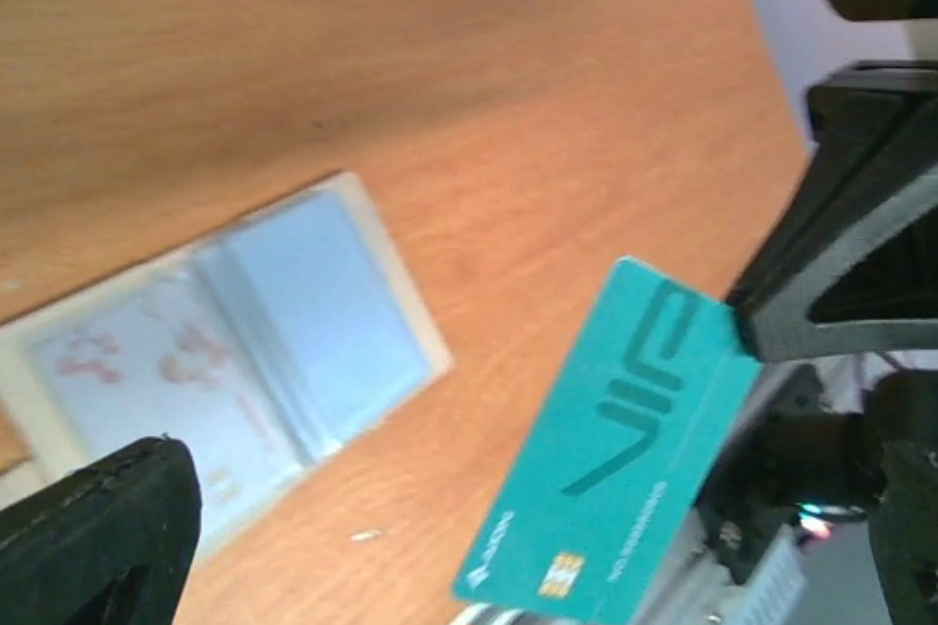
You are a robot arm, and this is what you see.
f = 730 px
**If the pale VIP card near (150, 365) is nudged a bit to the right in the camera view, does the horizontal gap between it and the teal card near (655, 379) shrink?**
yes

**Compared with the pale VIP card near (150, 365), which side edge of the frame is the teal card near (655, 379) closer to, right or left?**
right

